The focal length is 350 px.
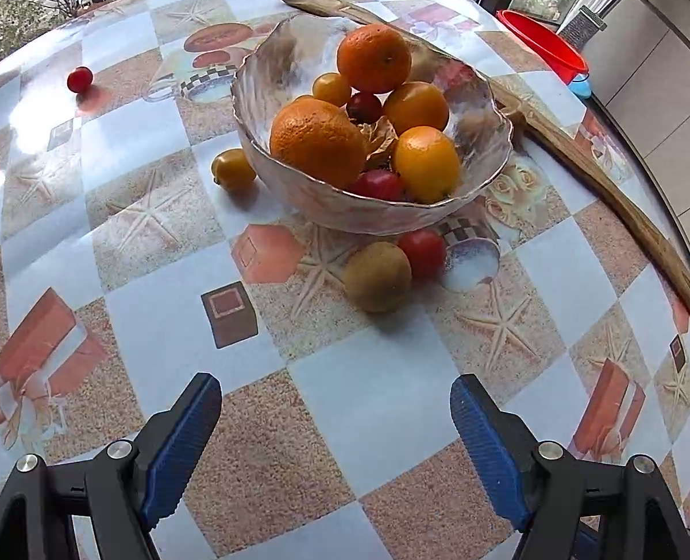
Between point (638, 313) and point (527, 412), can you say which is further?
point (638, 313)

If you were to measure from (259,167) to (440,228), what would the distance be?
9.7 cm

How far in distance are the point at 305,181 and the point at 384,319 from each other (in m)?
0.07

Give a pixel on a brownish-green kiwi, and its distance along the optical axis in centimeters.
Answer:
[377, 276], 13.7 centimeters

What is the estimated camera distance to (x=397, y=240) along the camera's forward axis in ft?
0.50

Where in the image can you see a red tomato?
(423, 252)

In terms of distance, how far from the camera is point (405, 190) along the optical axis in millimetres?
159

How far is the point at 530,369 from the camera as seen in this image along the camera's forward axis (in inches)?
6.20

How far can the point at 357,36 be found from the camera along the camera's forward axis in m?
0.14

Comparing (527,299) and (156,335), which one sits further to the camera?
(527,299)

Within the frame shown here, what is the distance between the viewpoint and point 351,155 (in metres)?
0.12

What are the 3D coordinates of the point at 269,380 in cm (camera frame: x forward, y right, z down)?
(13.9, -3.1, 4.1)

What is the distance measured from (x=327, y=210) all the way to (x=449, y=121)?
0.11m

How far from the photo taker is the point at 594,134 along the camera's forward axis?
0.23 m

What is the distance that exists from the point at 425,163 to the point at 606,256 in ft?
0.50

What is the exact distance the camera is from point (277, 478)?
12.5 cm

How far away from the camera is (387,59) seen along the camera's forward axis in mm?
149

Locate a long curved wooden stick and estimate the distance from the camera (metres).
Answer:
(586, 164), 0.204 metres

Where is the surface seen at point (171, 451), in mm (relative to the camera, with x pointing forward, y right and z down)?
(73, -43, 43)

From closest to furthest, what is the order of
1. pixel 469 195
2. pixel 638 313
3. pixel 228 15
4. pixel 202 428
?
pixel 202 428 < pixel 469 195 < pixel 638 313 < pixel 228 15
